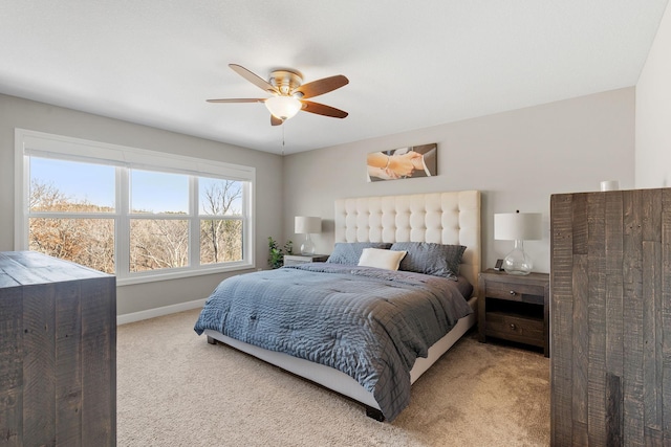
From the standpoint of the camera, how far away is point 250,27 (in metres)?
1.96

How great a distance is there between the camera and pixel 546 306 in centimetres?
271

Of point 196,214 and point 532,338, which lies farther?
point 196,214

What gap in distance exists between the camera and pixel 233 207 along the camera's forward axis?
4.95 m

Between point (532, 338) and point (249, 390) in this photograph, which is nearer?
point (249, 390)

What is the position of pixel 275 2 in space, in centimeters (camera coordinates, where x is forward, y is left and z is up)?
(174, 33, 123)

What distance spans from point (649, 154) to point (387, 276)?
2.16 metres

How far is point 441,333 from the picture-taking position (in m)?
2.47

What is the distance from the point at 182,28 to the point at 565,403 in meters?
2.90

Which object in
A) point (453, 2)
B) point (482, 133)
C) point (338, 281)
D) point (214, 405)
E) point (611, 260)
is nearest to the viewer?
point (611, 260)

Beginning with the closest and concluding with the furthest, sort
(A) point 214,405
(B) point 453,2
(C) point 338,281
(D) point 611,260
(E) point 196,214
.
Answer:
(D) point 611,260 → (B) point 453,2 → (A) point 214,405 → (C) point 338,281 → (E) point 196,214

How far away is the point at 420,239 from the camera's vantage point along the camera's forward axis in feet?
12.6

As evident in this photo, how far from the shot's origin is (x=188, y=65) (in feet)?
7.89

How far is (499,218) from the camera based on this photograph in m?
3.02

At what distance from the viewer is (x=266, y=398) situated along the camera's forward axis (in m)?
2.15

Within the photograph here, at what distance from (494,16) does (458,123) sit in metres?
1.92

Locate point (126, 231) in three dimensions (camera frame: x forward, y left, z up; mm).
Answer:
(3773, 2510, -101)

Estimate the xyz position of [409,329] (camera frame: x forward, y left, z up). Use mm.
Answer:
(2107, -495, -710)

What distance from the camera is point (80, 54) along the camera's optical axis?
2.27 m

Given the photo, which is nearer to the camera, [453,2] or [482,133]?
[453,2]

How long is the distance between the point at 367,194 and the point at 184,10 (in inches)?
122

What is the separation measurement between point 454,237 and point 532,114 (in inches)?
58.7

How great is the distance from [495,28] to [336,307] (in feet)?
6.76
